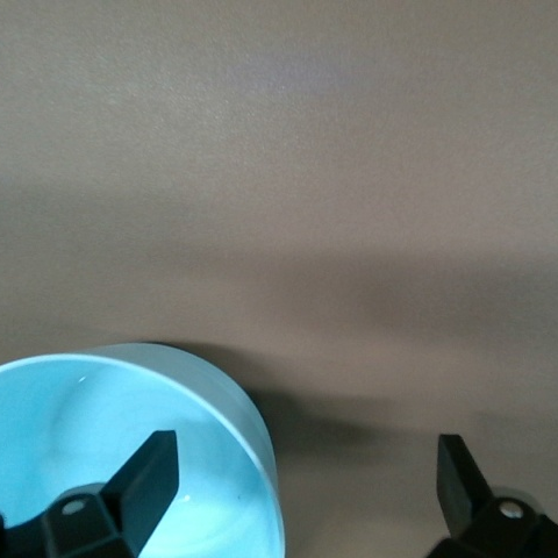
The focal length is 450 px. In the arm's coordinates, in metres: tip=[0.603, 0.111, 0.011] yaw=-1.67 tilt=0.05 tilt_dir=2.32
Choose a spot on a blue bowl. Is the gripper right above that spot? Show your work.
Blue bowl: pixel (93, 452)
Going straight down, the gripper lands at: (314, 426)
Error right in the image ≈ -0.089 m
Error up in the image ≈ -0.011 m
Image right, in the arm's axes = (cos(yaw), sin(yaw)) = (cos(-1.67), sin(-1.67)) = (-0.099, -0.995)
Image up, in the arm's axes = (-sin(yaw), cos(yaw)) = (0.995, -0.099)
Move = error right × image right + error up × image up = -0.089 × (-0.099, -0.995) + (-0.011) × (0.995, -0.099) = (-0.002, 0.090) m
Goal = tip + move = (0.603, 0.111) + (-0.002, 0.090) = (0.601, 0.201) m
Distance to move = √((-0.002)² + 0.090²) = 0.090 m
Lined up (within 0.02 m)? 0.090 ≥ 0.02, so no
